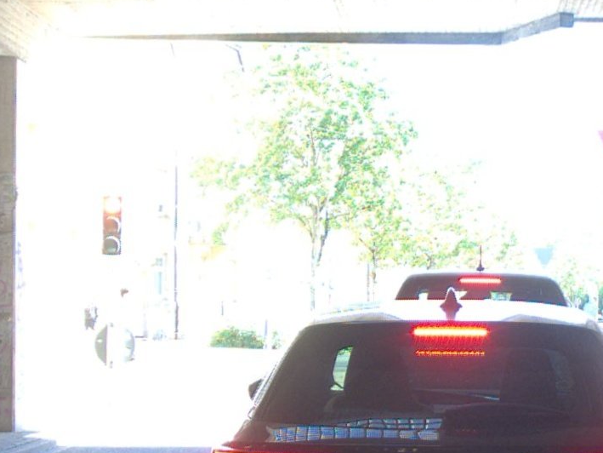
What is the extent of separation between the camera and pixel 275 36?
17917 millimetres

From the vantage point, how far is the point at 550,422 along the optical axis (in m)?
4.32

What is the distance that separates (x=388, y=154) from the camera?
58057mm

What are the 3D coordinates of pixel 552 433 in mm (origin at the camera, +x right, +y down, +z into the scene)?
(797, 631, 4317)

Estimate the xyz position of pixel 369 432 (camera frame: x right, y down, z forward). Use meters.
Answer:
(0.21, 0.61, 4.29)

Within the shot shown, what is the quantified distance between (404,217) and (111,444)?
45.7 metres

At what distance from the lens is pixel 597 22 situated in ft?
54.5

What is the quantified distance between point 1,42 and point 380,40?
15.7ft

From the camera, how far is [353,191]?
6186 cm

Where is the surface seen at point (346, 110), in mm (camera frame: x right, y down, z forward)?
(1804, -4371, 55051)

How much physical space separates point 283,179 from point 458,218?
949 inches

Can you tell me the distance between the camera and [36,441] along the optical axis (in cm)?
1507

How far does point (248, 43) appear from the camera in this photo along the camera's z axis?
59.0 feet

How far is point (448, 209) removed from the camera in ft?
255

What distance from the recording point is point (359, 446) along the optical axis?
168 inches
